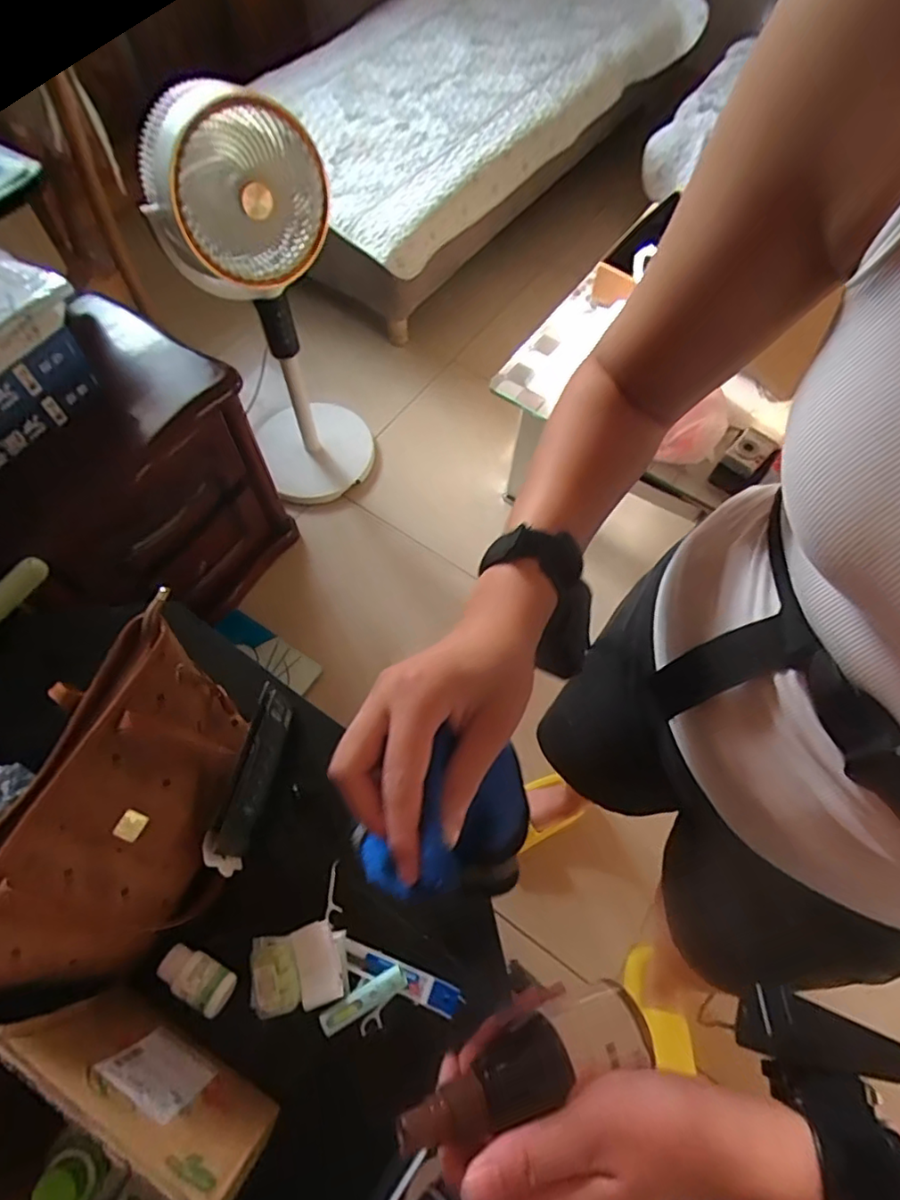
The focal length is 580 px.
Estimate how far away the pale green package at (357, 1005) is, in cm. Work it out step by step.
Edge pixels: (320, 1025), (406, 975)
Actual size ≈ 10.1 cm
Size in pixels = sqrt((406 - 320)^2 + (1025 - 975)^2) = 99 px
Distance from the camera = focal length * actual size / size in pixels = 580 * 10.1 / 99 = 59.2 cm
